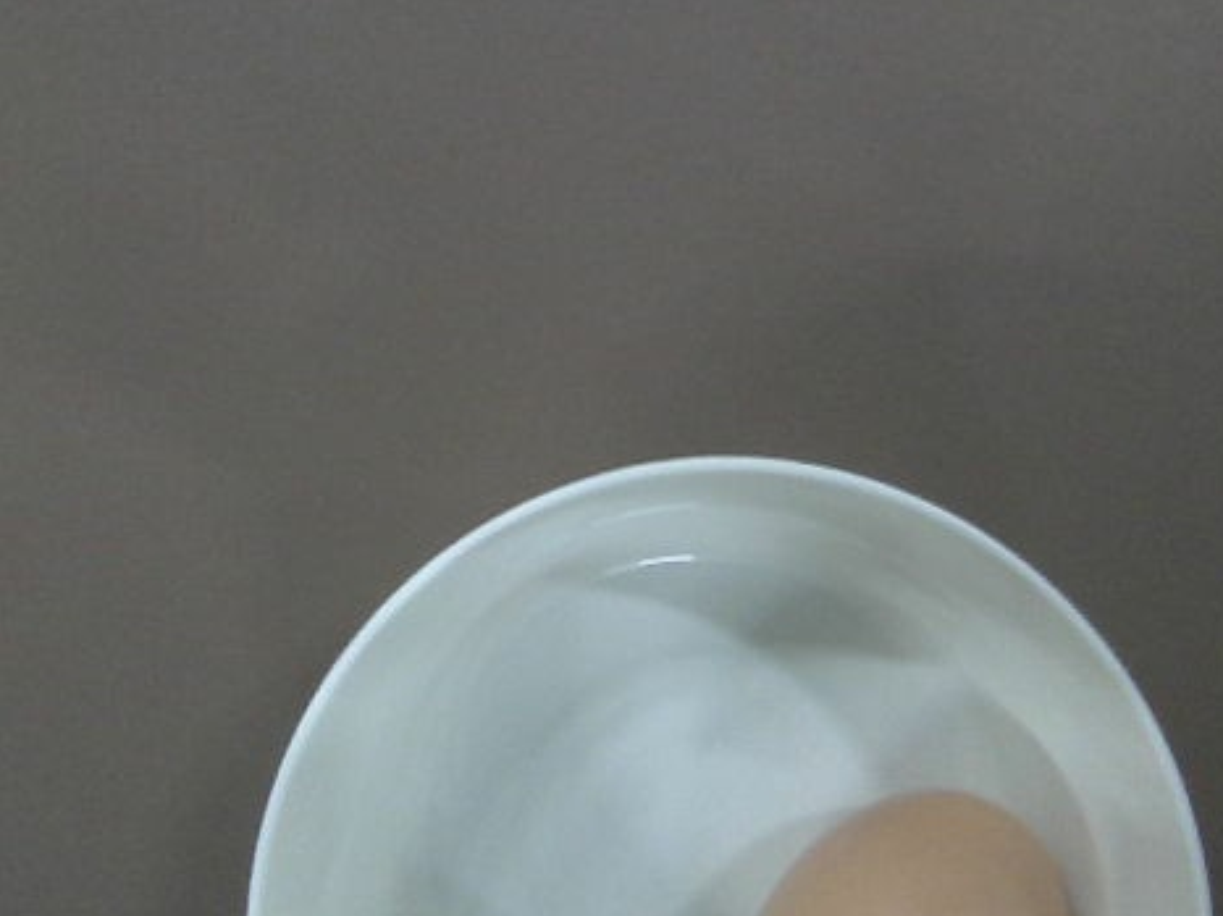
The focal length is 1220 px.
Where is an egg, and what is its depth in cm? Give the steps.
Pixel: (932, 896)
Edges: (770, 895), (1066, 895)
Size in pixels = 1066 - 770 = 296 px
True size ≈ 3.9 cm
Depth = focal length * true size / size in pixels = 1220 * 3.9 / 296 = 16.1 cm
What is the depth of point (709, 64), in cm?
19.8
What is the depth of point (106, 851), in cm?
19.0
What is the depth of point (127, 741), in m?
0.19
